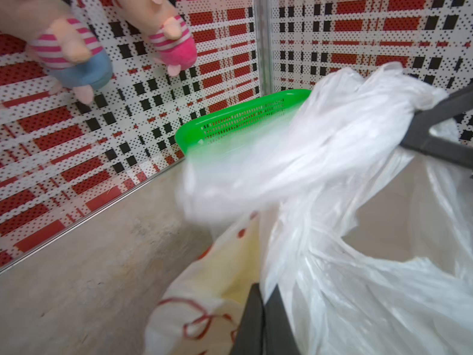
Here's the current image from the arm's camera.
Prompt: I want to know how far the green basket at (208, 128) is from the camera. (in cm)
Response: 48.7

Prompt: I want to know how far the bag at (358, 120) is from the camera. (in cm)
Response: 10.1

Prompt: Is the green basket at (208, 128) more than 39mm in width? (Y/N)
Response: Y

